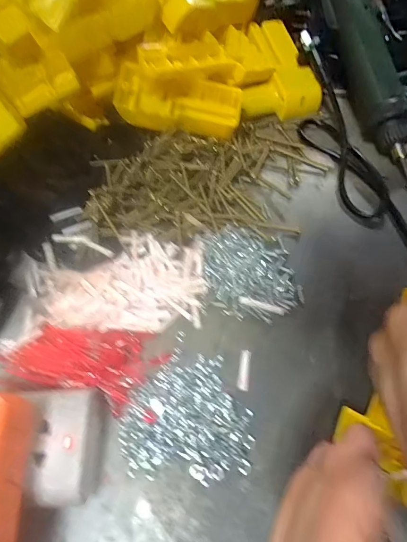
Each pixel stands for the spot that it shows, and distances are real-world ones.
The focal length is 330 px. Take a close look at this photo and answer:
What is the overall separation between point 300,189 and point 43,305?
0.255 metres

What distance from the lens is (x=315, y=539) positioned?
0.288 feet

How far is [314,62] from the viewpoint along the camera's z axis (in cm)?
34.5

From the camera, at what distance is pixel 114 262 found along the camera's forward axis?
0.286 m

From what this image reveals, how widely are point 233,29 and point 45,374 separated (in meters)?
0.378

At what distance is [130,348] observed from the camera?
0.804 feet

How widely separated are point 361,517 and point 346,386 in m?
0.152

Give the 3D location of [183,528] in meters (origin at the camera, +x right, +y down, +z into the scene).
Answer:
(-0.011, 0.150, 0.195)

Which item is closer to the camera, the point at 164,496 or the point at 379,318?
the point at 164,496

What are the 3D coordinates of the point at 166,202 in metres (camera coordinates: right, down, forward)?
(-0.032, -0.061, 0.297)

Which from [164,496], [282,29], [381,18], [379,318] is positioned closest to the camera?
[164,496]

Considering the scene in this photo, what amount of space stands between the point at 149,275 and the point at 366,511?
217 millimetres

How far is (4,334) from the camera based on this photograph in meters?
0.267

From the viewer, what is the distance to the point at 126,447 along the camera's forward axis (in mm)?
216

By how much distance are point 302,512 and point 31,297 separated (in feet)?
0.839

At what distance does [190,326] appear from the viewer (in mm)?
257

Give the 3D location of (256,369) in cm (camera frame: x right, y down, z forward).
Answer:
(3.8, 7.0, 23.7)

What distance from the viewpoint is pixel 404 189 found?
0.318 meters

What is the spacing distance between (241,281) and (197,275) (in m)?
0.036

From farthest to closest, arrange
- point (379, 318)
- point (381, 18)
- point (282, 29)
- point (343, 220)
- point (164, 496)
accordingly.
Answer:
point (282, 29)
point (381, 18)
point (343, 220)
point (379, 318)
point (164, 496)

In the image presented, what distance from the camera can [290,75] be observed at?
1.183 ft

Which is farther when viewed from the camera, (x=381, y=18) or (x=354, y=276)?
(x=381, y=18)
